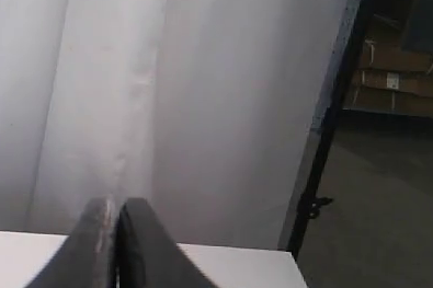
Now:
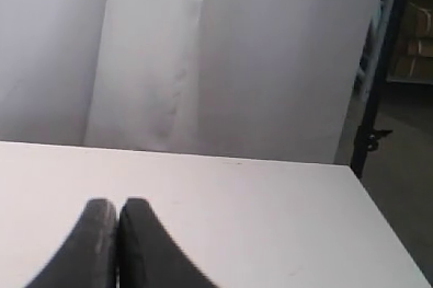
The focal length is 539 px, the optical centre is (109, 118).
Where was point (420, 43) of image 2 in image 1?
[363, 74]
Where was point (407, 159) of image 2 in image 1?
[349, 189]
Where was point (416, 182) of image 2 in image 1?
[357, 214]
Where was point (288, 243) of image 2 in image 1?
out of view
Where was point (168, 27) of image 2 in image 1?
[115, 106]
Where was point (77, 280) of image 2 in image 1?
on the gripper
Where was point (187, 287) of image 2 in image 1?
on the gripper
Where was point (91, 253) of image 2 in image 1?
on the gripper
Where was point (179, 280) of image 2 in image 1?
on the gripper
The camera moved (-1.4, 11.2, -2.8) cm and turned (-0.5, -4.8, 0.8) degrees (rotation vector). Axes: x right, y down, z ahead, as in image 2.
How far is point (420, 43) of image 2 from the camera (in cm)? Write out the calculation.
Same point in image 1: (363, 74)
Lens distortion: too large to triangulate
Depth by eye ≈ 301.6 cm
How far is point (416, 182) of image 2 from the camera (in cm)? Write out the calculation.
Same point in image 1: (357, 214)
Lens distortion: too large to triangulate
Depth by eye ≈ 234.5 cm
